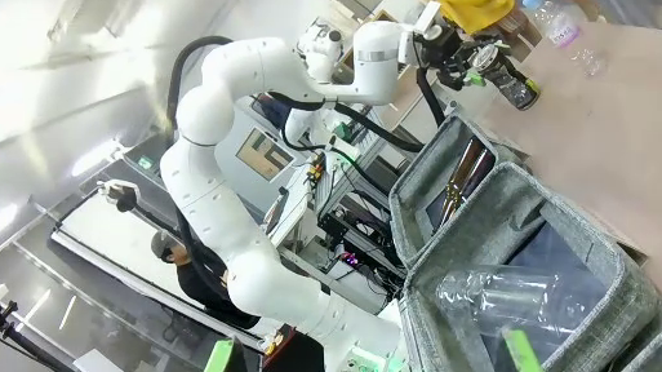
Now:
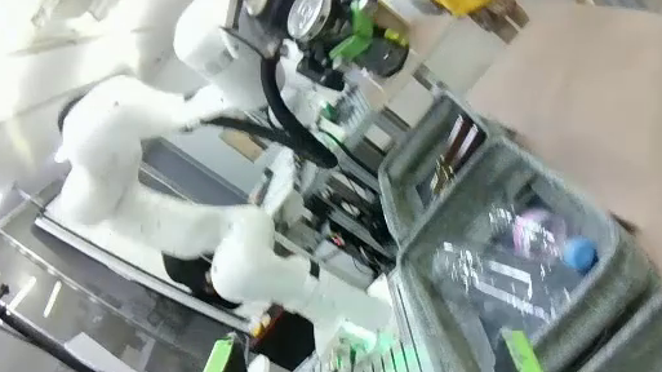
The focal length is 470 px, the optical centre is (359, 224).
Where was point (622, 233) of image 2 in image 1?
[628, 262]
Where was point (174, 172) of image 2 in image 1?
hidden
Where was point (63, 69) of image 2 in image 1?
[80, 84]
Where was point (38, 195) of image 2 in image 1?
[53, 209]
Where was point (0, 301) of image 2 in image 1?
[10, 317]
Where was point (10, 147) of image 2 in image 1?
[27, 161]
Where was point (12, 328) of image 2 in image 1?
[19, 346]
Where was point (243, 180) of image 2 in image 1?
[259, 198]
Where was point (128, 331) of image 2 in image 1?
[142, 346]
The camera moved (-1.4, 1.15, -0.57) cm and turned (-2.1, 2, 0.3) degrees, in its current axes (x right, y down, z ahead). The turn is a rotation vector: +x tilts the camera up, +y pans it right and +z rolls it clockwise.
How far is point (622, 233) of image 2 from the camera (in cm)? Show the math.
Match in image 1: (628, 262)
Lens distortion: too large to triangulate
Depth by eye ≈ 34.7 cm
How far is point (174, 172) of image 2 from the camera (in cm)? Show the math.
Match in image 1: hidden, so can't triangulate
Depth by eye ≈ 548.1 cm
